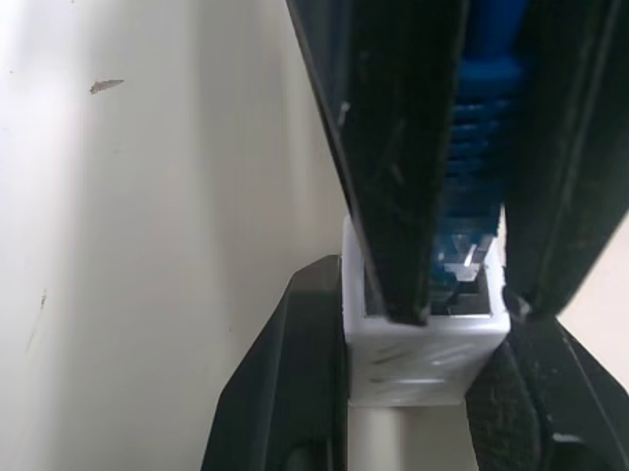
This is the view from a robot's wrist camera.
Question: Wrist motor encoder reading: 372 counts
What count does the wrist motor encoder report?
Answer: 372 counts

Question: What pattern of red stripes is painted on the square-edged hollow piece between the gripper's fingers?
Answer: It has no red stripes; the piece is plain white.

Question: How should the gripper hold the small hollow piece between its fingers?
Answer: Gently but firmly, by its opposite sides.

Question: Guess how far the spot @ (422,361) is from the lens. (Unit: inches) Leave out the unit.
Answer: 2.9

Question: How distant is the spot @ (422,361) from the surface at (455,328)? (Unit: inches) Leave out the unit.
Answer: 0.4

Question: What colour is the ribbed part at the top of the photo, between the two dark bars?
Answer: The ribbed part is blue.

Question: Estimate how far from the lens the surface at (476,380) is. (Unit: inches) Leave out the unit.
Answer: 3.1

